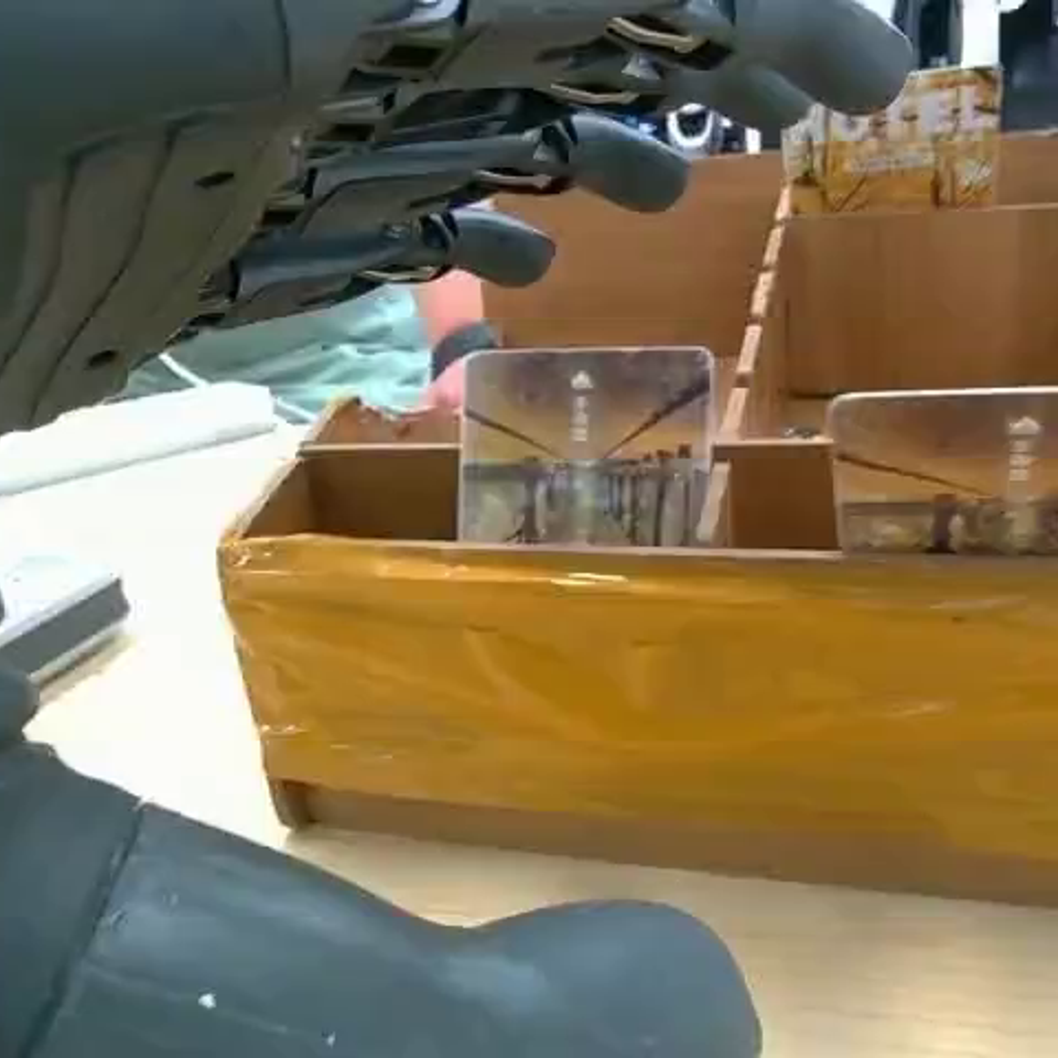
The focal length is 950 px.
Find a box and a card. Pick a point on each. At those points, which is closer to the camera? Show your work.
Box: pixel (997, 728), depth ≈ 17.2 cm
Card: pixel (583, 417), depth ≈ 20.6 cm
Depths: 17.2 < 20.6
Closer: box
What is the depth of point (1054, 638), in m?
0.164
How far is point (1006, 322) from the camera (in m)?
0.276
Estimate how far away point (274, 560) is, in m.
0.197
